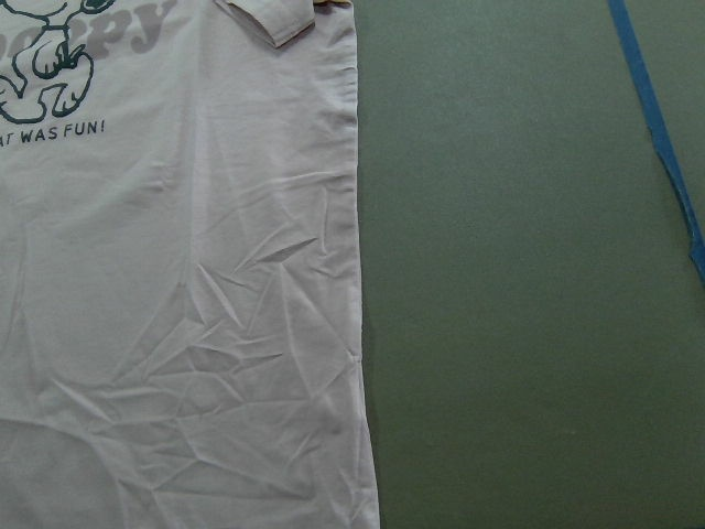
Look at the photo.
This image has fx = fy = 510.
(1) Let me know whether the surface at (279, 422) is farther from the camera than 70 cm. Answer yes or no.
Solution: No
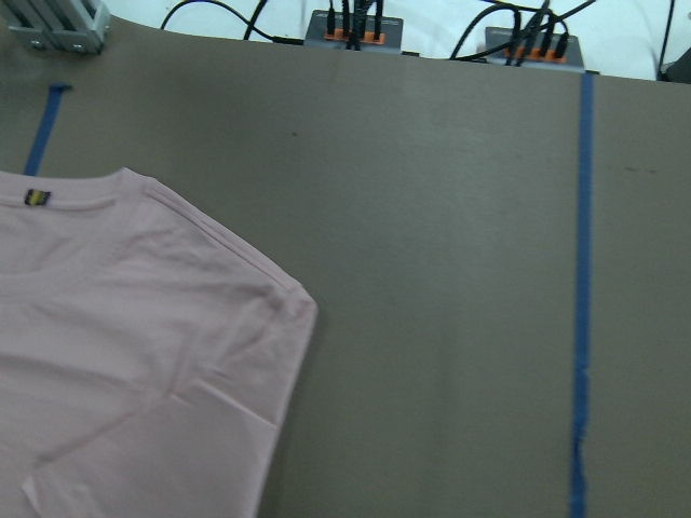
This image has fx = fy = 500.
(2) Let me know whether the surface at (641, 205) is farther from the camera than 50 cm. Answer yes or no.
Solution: No
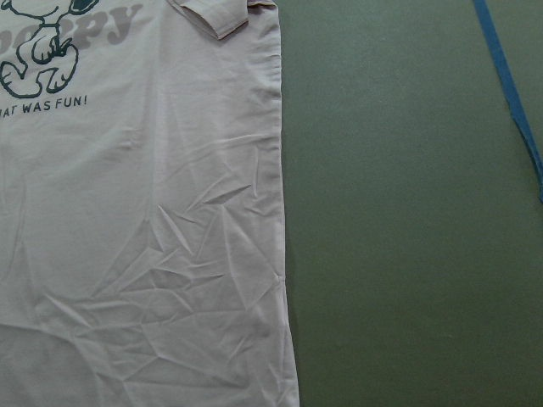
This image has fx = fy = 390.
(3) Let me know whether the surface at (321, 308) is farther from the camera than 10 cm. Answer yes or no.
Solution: Yes
